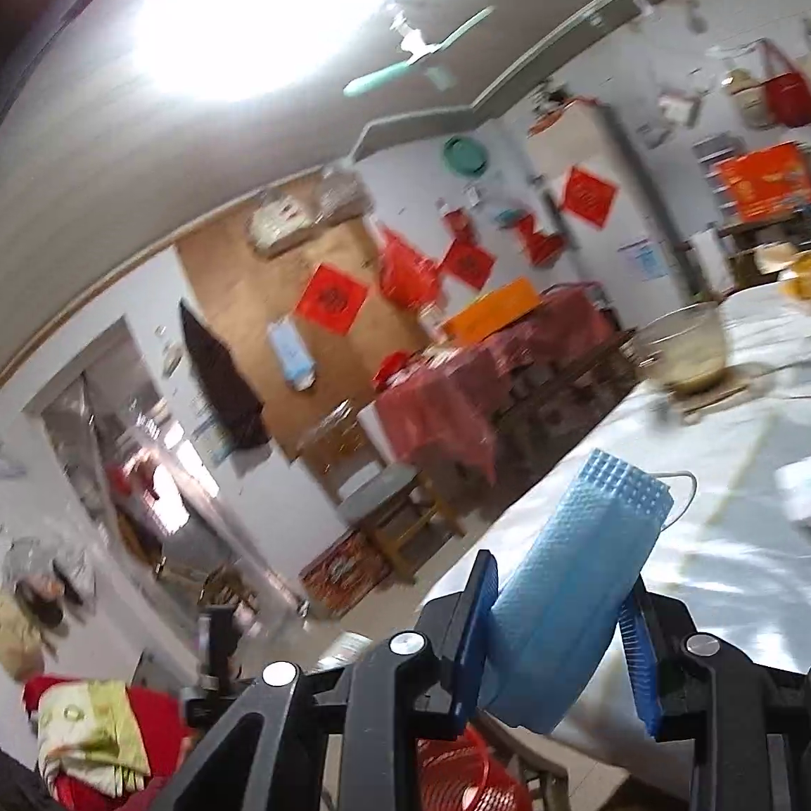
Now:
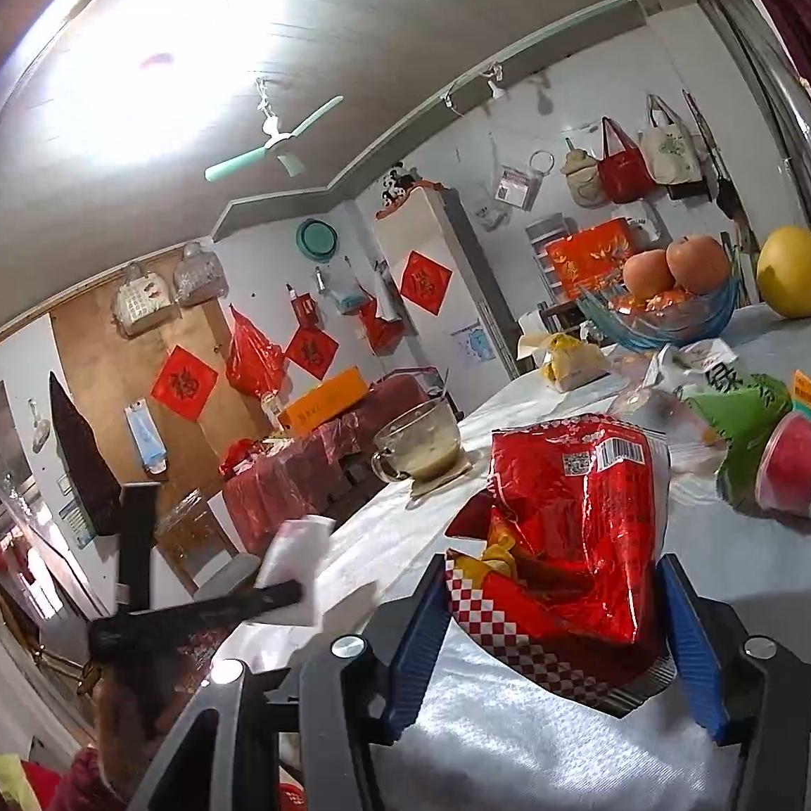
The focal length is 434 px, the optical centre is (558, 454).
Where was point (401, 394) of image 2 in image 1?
[575, 307]
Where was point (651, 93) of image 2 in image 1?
[807, 17]
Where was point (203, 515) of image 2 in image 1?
[352, 428]
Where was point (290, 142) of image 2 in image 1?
[438, 54]
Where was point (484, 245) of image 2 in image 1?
[647, 162]
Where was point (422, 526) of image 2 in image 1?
[718, 446]
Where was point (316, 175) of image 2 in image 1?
[465, 90]
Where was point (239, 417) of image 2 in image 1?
[392, 330]
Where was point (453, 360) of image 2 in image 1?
[620, 275]
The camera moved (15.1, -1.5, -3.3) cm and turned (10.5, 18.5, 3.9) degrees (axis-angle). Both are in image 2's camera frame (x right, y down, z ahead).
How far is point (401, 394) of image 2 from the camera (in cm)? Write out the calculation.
In image 1: (575, 307)
Lens distortion: too large to triangulate
Estimated depth ≈ 194.9 cm
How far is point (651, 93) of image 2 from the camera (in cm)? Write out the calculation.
In image 1: (807, 17)
Lens distortion: too large to triangulate
Estimated depth ≈ 174.3 cm
